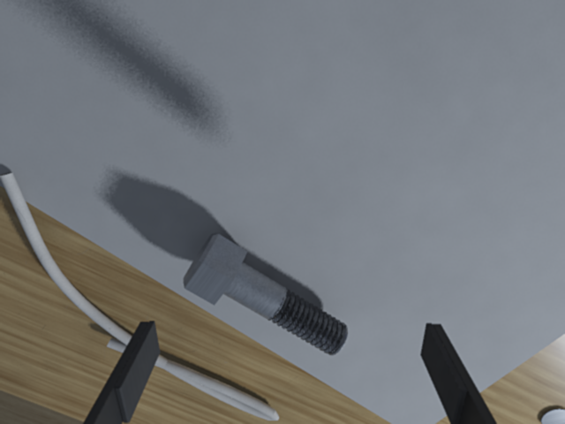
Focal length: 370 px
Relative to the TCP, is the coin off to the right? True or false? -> True
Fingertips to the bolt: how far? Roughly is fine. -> 0.05 m
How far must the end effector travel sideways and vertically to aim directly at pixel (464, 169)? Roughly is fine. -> Right by 0.09 m and up by 0.05 m
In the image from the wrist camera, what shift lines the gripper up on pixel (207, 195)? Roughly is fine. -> Left by 0.04 m and up by 0.04 m
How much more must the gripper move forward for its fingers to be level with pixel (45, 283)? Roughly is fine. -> 0.07 m
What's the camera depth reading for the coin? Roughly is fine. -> 0.25 m
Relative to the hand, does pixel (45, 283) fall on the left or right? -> Left
